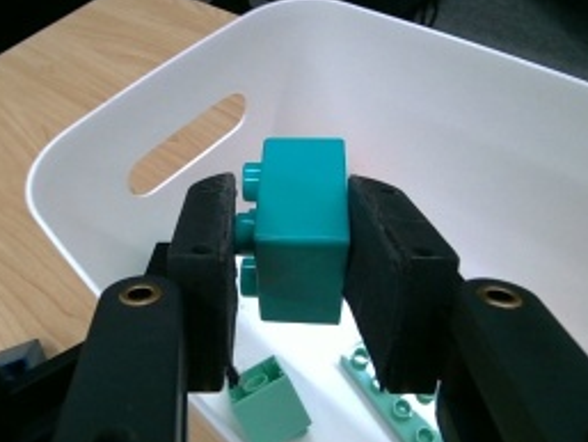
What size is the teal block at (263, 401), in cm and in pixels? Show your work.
Real size ≈ 3.8 cm
Endpoints: (247, 372), (284, 440)
Size in pixels = √((284 - 247)² + (440 - 372)²) = 77 px
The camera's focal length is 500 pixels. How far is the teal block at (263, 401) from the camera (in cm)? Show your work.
Distance = focal length × real size / size in pixels = 500 × 3.8 / 77 = 24.7 cm
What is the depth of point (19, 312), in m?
0.331
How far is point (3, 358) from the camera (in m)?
0.282
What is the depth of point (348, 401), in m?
0.267
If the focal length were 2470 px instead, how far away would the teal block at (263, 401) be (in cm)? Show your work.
Distance = focal length × real size / size in pixels = 2470 × 3.8 / 77 = 121.9 cm
